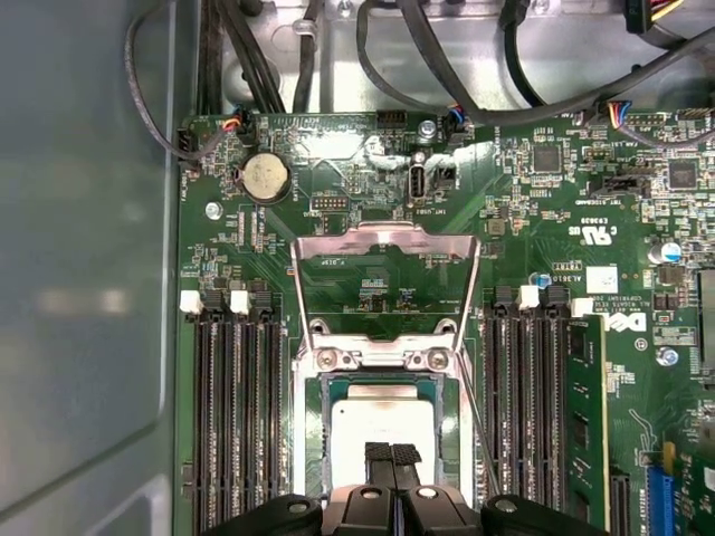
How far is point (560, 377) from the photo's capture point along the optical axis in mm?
183

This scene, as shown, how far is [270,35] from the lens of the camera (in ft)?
0.71

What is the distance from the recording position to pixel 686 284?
7.35 inches

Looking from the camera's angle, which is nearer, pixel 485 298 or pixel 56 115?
pixel 56 115

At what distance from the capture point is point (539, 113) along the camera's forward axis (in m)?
0.18

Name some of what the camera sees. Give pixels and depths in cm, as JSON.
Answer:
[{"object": "slanted lever", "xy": [482, 430], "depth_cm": 18.5}, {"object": "cpu cover", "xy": [385, 237], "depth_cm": 13.9}, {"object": "green module", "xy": [581, 413], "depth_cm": 16.9}]

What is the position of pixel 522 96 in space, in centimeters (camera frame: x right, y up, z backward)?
(7.6, 8.2, -20.2)

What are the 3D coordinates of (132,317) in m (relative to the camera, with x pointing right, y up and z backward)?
(-0.084, -0.016, -0.165)

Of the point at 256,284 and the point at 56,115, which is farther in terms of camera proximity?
the point at 256,284

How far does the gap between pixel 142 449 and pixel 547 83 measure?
23.7 centimetres

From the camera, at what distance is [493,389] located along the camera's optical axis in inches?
7.31

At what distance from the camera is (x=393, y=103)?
21.0cm

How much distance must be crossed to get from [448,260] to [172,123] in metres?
0.13

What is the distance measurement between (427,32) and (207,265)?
12.7 centimetres

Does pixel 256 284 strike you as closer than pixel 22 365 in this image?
No

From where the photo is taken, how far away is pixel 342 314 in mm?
192

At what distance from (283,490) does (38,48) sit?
17.8cm

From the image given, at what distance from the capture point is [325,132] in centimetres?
19.6
